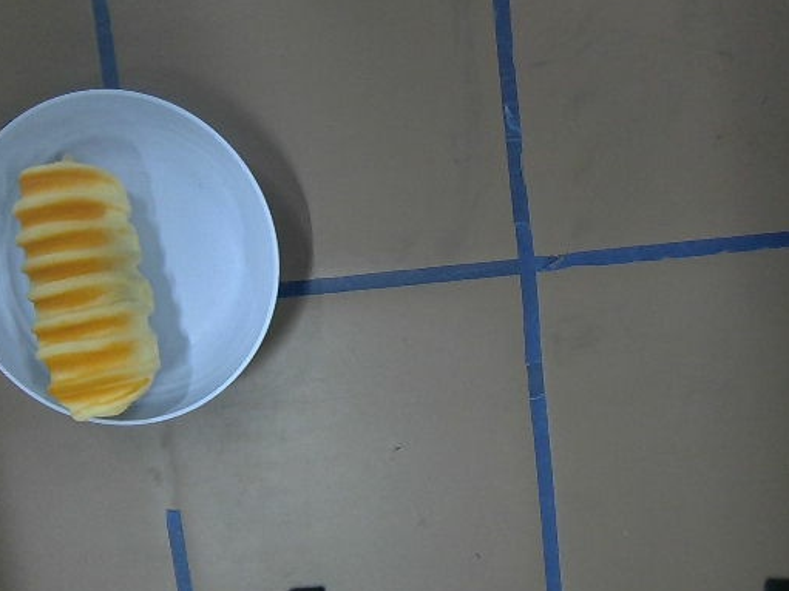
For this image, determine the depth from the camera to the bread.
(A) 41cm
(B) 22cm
(A)
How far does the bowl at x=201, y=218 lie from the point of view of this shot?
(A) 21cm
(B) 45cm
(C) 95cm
(B)
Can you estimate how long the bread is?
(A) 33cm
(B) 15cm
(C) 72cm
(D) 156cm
(B)
